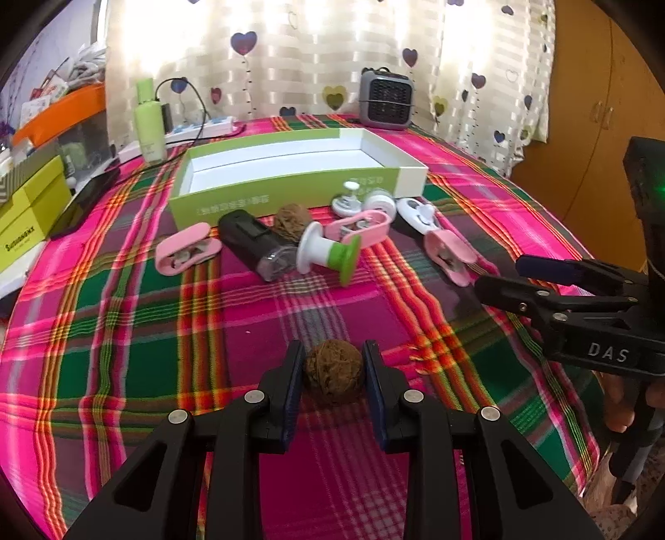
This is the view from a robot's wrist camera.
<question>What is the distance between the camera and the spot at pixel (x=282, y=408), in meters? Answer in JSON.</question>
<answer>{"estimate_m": 0.073}</answer>
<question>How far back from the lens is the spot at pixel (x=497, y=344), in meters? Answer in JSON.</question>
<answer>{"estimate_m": 0.135}</answer>
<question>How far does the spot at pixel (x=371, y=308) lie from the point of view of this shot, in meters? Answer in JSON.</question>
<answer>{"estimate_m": 0.150}</answer>
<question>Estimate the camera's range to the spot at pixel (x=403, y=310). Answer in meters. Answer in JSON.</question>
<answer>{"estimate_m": 0.150}</answer>
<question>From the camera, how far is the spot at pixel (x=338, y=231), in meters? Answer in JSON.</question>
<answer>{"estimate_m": 0.183}</answer>
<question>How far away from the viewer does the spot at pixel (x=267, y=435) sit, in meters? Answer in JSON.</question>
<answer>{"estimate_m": 0.064}</answer>
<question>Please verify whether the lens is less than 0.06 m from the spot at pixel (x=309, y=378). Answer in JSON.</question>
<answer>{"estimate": false}</answer>
